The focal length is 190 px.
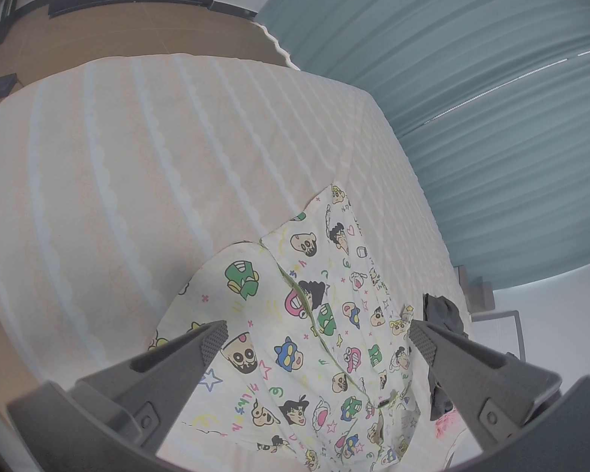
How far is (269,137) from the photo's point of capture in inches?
12.95

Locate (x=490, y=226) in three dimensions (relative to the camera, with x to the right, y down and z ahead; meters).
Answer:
(1.492, -0.059, 1.051)

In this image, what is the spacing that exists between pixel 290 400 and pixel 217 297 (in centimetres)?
16.0

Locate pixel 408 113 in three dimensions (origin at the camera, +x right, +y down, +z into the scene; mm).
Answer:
(755, -840, 1037)

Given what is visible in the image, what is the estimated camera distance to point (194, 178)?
226 mm

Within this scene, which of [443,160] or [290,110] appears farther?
[443,160]

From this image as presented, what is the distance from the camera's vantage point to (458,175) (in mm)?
1040

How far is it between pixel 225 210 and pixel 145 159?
117 mm

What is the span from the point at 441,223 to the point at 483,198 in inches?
15.62

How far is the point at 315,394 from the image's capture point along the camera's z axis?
0.233m

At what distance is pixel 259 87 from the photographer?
1.148ft

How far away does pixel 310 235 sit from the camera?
12.32 inches

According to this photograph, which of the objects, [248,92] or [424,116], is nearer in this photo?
[248,92]

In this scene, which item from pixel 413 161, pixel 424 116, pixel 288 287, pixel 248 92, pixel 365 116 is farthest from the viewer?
pixel 413 161

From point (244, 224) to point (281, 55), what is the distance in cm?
185.0

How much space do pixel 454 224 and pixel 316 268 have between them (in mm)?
1555

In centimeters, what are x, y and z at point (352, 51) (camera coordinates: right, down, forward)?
(37.4, -132.3, 100.6)

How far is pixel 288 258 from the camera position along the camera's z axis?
0.894ft

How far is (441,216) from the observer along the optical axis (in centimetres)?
127.8

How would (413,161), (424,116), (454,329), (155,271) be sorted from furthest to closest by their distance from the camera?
(413,161) > (424,116) > (454,329) > (155,271)

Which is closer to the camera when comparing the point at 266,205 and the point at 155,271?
the point at 155,271

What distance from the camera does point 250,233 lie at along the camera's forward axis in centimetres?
25.7

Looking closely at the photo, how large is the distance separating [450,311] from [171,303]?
88.4 cm
